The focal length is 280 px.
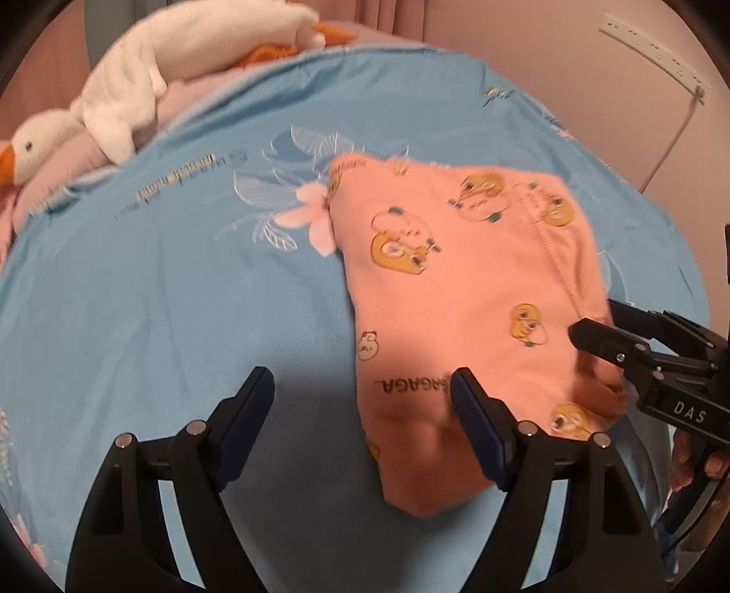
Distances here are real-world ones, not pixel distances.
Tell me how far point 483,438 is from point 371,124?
0.36m

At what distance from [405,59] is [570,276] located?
0.50 m

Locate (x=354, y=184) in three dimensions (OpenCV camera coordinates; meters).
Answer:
(-0.007, -0.073, 0.171)

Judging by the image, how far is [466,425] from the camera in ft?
0.30

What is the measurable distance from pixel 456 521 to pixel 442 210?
0.602 feet

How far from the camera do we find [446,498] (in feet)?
0.31

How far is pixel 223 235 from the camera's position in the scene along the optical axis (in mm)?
199

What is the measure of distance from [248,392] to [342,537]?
0.09 m

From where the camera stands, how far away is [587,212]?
0.826ft

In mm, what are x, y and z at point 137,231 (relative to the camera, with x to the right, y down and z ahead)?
(-221, -64, 198)

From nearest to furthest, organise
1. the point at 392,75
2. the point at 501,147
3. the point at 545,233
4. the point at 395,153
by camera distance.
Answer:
the point at 545,233, the point at 395,153, the point at 501,147, the point at 392,75

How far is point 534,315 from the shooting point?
0.457 feet

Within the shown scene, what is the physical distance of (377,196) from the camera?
16.5 cm

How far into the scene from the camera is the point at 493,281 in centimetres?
14.8

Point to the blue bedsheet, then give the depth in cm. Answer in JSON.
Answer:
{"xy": [160, 297], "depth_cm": 16.5}

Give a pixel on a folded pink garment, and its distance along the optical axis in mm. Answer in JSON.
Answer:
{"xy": [461, 292], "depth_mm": 141}

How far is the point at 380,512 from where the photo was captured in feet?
0.35

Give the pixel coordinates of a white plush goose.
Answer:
(114,105)

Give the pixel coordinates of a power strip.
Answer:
[653,50]

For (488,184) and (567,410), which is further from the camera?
(488,184)

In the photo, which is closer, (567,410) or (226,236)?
(567,410)
